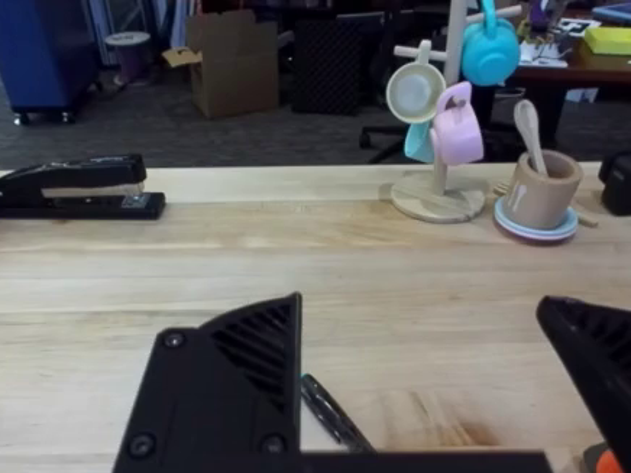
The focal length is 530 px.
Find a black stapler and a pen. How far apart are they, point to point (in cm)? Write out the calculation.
Black stapler: at (86, 188), depth ≈ 54.7 cm
Pen: at (324, 407), depth ≈ 35.3 cm
Offset across the image ≈ 29.7 cm
Depth offset = 54.7 − 35.3 = 19.4 cm
Straight-line distance = √(offset across the image² + depth offset²) = √(29.7² + 19.4²) = 35.5 cm
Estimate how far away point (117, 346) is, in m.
0.410
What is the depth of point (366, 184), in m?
0.619
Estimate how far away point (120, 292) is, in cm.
46.2
